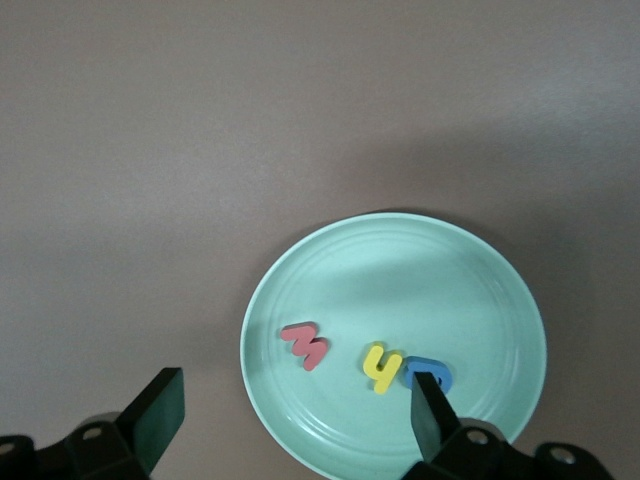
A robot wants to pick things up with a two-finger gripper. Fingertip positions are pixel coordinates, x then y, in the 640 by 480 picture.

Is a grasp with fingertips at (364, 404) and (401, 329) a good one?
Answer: Yes

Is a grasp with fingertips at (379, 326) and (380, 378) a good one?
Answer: No

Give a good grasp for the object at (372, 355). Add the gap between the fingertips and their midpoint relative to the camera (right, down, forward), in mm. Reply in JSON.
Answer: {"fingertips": [[356, 410], [408, 321]], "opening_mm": 79, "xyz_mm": [42, 89, 278]}

